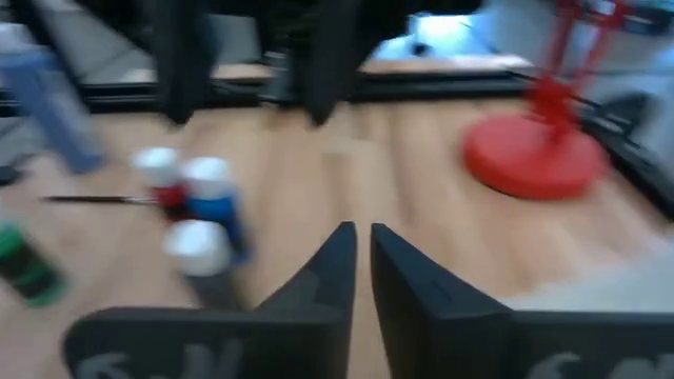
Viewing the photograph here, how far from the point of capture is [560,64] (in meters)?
0.33

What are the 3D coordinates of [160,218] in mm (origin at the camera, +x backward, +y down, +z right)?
(-355, 28, -181)

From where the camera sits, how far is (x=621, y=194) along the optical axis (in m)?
0.35

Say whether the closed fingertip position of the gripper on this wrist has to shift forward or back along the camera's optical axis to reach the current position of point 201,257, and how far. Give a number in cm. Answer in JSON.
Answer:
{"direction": "forward", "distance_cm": 8.3}

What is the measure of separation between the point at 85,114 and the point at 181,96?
550mm

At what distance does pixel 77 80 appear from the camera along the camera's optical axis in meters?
0.51

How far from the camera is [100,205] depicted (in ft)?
1.23

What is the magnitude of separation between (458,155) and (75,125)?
45.4cm

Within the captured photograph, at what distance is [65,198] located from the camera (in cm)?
38.5

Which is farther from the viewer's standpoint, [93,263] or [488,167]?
[488,167]

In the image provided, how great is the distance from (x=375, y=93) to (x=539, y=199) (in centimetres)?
27.8

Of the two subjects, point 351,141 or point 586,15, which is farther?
point 351,141

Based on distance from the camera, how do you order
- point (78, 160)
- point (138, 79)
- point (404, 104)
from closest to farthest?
point (78, 160), point (404, 104), point (138, 79)

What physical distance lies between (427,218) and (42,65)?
42.3 cm

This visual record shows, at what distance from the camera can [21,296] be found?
27.1 centimetres

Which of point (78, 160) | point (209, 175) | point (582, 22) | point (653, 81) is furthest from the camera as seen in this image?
point (653, 81)

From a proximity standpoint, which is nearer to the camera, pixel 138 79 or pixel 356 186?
pixel 356 186

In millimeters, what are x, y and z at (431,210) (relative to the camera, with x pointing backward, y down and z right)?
(-349, 19, 100)

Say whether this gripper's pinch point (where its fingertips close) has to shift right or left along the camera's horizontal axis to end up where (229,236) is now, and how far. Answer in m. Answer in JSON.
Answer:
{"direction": "left", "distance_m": 0.094}

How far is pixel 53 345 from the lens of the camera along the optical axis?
256 mm

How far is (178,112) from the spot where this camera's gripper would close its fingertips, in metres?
0.08

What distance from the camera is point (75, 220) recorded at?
1.174 feet

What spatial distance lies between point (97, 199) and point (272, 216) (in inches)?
8.10

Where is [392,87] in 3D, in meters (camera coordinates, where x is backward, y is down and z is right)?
(-0.534, -0.162, 0.091)

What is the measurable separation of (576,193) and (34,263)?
1.605 feet

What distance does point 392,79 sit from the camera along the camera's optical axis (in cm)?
55.2

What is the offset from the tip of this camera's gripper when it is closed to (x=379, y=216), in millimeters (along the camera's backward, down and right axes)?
(-236, 7, 36)
